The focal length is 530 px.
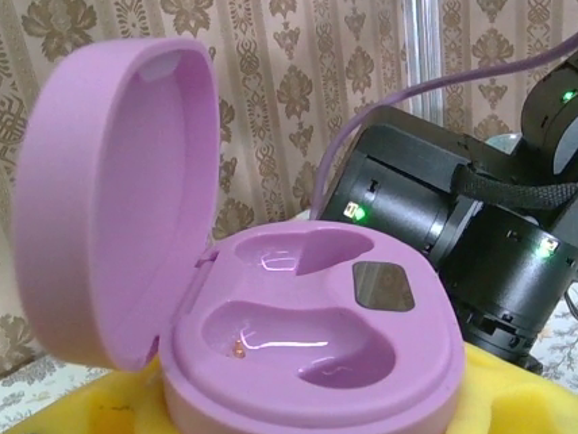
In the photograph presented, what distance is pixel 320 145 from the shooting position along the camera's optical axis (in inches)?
29.92

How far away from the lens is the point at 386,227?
238 mm

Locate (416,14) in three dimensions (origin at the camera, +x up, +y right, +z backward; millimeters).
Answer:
(331, 209, -830)

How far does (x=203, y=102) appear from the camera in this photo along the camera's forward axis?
94 mm

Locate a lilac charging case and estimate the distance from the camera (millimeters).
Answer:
(326, 363), 71 millimeters

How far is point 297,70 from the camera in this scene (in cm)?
70.0

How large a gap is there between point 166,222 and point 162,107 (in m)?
0.020

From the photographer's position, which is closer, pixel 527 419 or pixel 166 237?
pixel 527 419

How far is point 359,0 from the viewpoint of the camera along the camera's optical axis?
2.476ft

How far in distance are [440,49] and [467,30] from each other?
0.189 feet

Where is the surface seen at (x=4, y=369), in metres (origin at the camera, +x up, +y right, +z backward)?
(-0.143, -0.268, -0.514)

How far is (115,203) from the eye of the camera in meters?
0.071

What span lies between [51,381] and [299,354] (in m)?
0.480

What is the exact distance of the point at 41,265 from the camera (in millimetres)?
49

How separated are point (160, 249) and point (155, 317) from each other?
0.053 feet

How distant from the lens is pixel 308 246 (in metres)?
0.098

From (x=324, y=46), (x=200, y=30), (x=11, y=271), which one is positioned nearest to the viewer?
(x=11, y=271)

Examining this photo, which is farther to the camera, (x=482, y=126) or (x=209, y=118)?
(x=482, y=126)
